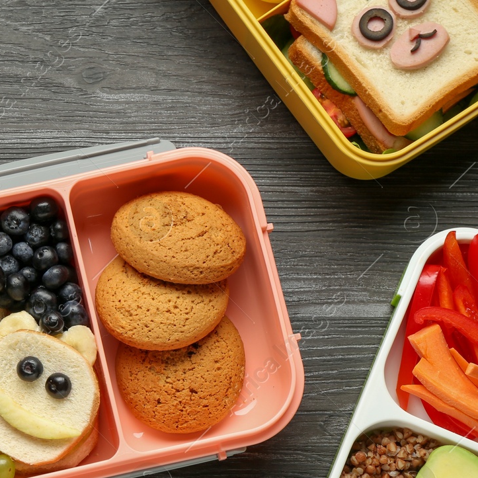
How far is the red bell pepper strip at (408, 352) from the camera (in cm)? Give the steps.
Endpoints: (432, 264), (398, 402)
True size ≈ 7.1 cm
Size in the image = √((432 - 398)² + (402 - 264)²) = 142 px
Focal length ≈ 1810 px
Depth = focal length · true size / size in the image = 1810 · 7.1 / 142 = 90.5 cm
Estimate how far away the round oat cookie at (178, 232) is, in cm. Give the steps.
Endpoints: (111, 237), (244, 237)
True size ≈ 6.5 cm
Size in the image = 244 - 111 = 133 px
Depth = focal length · true size / size in the image = 1810 · 6.5 / 133 = 88.5 cm
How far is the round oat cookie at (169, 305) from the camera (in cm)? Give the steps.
Endpoints: (95, 288), (222, 318)
True size ≈ 6.3 cm
Size in the image = √((222 - 95)² + (318 - 288)²) = 130 px
Depth = focal length · true size / size in the image = 1810 · 6.3 / 130 = 87.7 cm
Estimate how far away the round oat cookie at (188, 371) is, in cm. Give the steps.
Endpoints: (115, 372), (244, 372)
True size ≈ 6.3 cm
Size in the image = 244 - 115 = 129 px
Depth = focal length · true size / size in the image = 1810 · 6.3 / 129 = 88.4 cm
